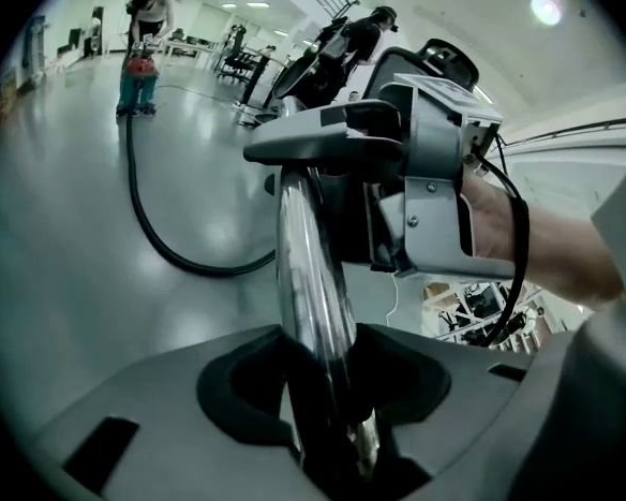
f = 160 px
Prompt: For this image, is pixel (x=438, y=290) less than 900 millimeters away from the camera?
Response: nope

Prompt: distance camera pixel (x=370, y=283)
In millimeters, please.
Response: 1126 millimeters

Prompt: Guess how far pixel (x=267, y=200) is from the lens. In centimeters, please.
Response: 101.6 centimeters

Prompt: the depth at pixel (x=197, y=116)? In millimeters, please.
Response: 1074 millimeters

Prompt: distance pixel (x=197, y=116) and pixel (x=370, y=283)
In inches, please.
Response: 83.6 inches

